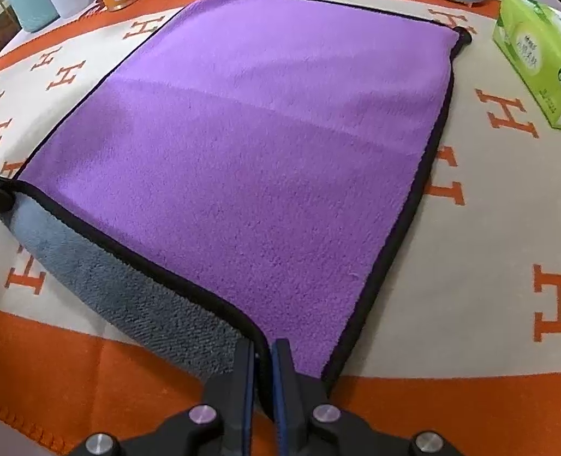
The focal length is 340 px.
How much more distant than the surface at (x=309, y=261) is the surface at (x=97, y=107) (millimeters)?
83 mm
